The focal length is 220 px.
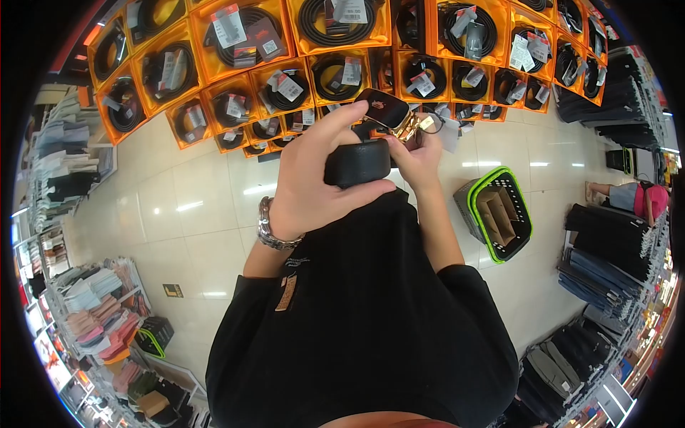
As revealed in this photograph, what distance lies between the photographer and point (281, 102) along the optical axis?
1.633ft

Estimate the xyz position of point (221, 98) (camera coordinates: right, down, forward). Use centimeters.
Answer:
(-35.1, -34.0, 45.3)

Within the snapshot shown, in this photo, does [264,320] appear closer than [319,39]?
Yes

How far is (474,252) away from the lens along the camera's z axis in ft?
5.020

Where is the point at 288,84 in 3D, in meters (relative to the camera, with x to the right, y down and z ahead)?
(-0.159, -0.352, 0.461)

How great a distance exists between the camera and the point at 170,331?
162.8 cm

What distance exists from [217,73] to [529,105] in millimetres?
887

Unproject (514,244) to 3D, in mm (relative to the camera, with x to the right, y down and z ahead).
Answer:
(1024, 136, 1100)

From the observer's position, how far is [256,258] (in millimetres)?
311

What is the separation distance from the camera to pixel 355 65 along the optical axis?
43.4 centimetres

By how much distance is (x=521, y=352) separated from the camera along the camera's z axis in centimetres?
208.1

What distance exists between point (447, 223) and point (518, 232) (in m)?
1.183

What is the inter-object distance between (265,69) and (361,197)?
0.515m

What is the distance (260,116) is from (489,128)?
1.564 metres

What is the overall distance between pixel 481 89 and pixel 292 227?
26.10 inches

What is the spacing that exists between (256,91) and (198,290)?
191.9cm

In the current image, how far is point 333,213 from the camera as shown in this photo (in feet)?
0.633

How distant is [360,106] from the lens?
13.2 centimetres

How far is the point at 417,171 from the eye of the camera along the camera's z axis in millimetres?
274
